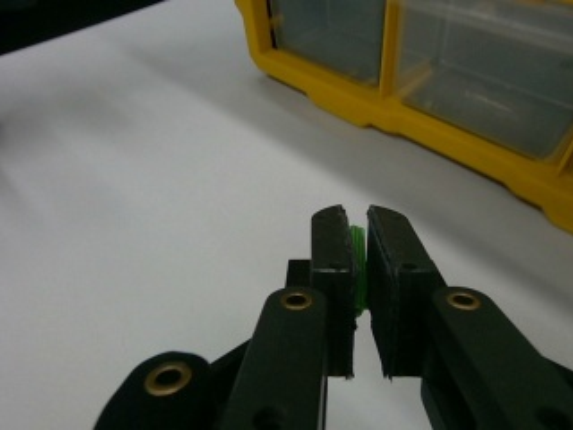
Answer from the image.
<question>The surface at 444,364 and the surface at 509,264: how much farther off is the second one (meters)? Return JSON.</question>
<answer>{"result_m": 0.129}</answer>
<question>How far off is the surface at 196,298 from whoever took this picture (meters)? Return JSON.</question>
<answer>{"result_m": 0.206}</answer>
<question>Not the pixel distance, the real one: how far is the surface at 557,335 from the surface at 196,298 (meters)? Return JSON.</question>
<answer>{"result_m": 0.176}</answer>
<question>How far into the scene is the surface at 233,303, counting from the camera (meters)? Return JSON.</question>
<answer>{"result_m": 0.202}</answer>
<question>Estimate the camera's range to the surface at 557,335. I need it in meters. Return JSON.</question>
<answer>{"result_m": 0.167}</answer>
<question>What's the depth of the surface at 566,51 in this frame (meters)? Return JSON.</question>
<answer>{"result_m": 0.155}</answer>
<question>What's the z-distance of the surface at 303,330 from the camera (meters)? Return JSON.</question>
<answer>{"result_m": 0.063}</answer>
